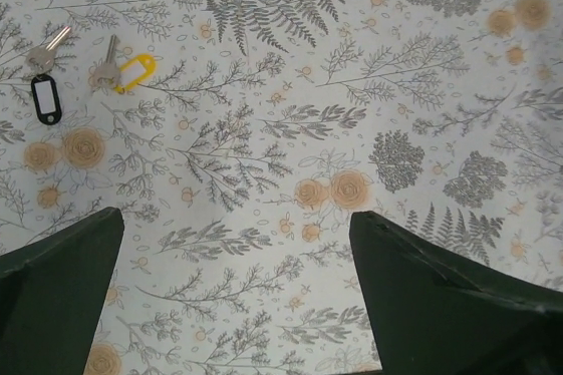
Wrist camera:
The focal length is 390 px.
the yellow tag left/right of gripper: left
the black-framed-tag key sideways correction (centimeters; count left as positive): +18.2
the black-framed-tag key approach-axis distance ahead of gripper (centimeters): 21.1
